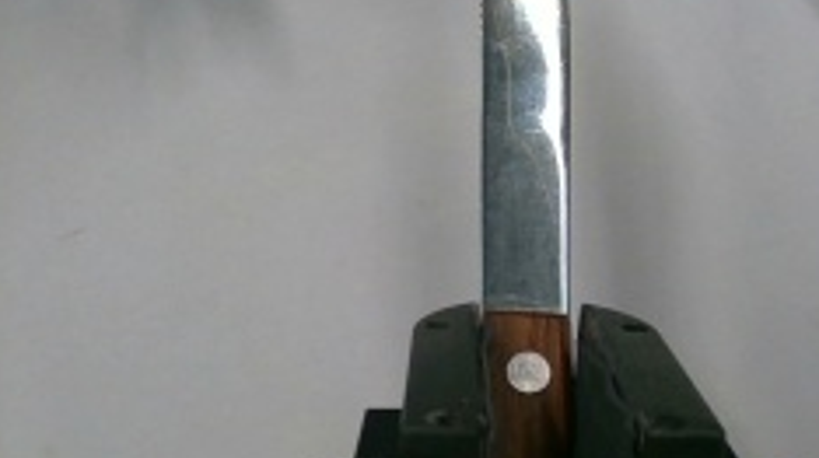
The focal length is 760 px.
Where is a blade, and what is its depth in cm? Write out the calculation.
Location: (526, 26)
Opposite edges: (484, 103), (565, 103)
Apparent size = 565 - 484 = 81 px
Real size ≈ 1.1 cm
Distance = focal length · real size / apparent size = 760 · 1.1 / 81 = 10.3 cm
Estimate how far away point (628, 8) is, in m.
0.205
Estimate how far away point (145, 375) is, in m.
0.169
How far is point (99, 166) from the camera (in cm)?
20.1
